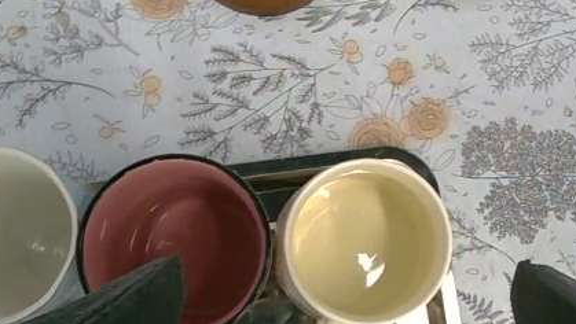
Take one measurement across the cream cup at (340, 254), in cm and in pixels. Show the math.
True size ≈ 8.6 cm
Opposite edges: (291, 198), (396, 318)
Size in the image = sqrt((396 - 291)^2 + (318 - 198)^2) = 159 px
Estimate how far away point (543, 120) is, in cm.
43.0
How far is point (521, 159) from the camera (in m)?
0.424
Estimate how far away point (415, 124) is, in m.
0.416
